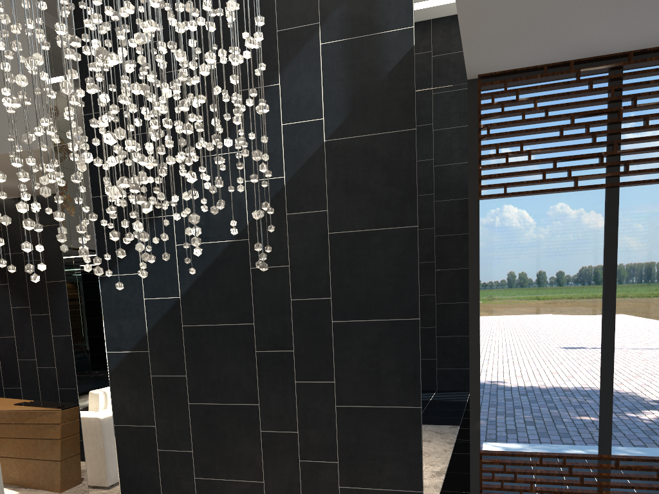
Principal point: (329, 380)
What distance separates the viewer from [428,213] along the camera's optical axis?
332cm

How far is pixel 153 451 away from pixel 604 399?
308 cm

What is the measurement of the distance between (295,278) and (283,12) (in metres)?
1.61

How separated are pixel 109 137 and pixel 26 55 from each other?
9.08 feet

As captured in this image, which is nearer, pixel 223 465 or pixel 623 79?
pixel 623 79

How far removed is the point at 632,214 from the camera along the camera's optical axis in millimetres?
3009

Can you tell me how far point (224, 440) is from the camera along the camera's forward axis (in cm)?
396

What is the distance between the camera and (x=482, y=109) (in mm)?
3092

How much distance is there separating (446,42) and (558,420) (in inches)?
89.3

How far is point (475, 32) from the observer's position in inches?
100

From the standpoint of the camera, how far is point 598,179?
3031mm

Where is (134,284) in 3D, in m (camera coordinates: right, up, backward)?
(-1.40, 0.69, -3.99)

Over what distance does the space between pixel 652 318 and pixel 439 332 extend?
3.80 feet

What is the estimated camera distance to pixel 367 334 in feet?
11.6

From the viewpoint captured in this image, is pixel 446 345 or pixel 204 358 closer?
pixel 446 345

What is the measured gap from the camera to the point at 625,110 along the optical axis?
288cm

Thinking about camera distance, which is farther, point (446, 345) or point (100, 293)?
point (100, 293)

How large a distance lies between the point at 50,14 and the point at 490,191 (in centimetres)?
328

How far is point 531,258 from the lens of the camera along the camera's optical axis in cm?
319

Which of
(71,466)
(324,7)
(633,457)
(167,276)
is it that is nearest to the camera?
(633,457)

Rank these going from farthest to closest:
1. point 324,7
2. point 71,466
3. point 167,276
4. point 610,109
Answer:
1. point 71,466
2. point 167,276
3. point 324,7
4. point 610,109

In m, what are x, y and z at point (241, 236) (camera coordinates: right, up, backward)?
(-0.58, 0.96, -3.69)

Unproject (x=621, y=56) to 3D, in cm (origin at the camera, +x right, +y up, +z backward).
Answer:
(150, 166, -285)
